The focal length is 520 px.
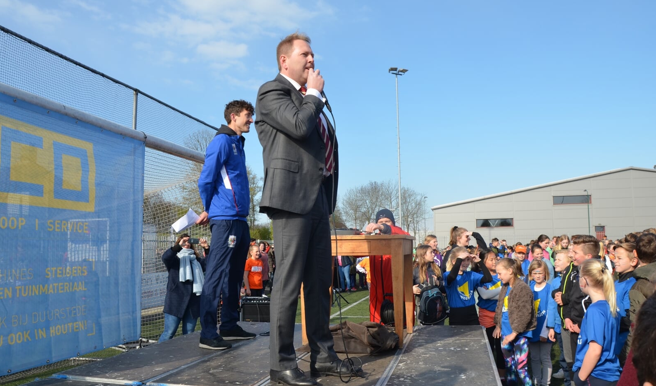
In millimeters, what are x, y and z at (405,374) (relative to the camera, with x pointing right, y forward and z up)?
(475, 3205, -1112)

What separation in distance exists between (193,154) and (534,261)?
490 cm

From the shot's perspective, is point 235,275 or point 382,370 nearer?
point 382,370

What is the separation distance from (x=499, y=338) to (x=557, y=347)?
385 centimetres

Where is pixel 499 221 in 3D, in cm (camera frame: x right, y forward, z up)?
(1528, 4683, -252)

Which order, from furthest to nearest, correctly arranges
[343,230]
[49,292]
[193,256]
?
[193,256] > [343,230] > [49,292]

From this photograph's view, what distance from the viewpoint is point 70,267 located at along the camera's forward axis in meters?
4.54

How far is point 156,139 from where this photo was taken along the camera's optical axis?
612cm

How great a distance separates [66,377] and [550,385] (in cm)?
600

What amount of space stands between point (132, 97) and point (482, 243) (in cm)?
558

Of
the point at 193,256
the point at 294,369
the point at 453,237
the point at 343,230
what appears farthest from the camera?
the point at 453,237

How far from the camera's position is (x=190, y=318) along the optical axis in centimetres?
707

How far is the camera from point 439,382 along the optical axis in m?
2.99

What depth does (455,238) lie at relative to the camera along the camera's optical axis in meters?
8.35

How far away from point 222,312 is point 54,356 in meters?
1.42

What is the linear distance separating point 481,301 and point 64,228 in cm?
494

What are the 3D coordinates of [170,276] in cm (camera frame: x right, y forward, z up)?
(-206, 675, -109)

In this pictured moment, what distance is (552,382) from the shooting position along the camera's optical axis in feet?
23.6

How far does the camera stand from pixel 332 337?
3.51 meters

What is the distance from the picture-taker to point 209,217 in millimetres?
4675

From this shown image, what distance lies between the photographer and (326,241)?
3.50 m

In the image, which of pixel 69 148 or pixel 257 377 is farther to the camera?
pixel 69 148

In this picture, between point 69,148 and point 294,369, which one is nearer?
point 294,369
